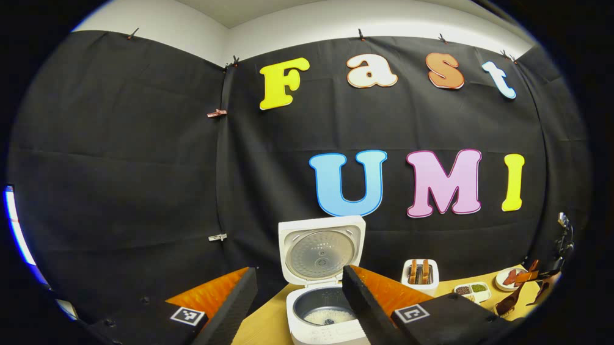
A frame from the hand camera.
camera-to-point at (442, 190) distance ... 667 millimeters
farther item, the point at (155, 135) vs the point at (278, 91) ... the point at (278, 91)
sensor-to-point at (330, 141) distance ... 839 millimeters
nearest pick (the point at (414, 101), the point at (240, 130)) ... the point at (414, 101)
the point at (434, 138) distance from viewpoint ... 685 millimeters
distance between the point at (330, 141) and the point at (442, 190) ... 541 millimeters
